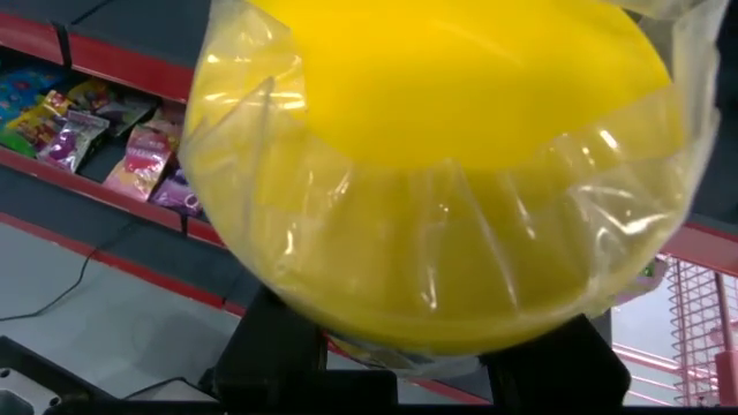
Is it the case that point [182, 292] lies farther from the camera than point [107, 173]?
yes
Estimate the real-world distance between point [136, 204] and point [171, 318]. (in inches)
20.3in
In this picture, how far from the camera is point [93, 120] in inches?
34.4in
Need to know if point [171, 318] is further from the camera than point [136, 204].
yes
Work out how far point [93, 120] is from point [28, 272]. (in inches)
27.0in
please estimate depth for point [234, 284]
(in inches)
44.4in
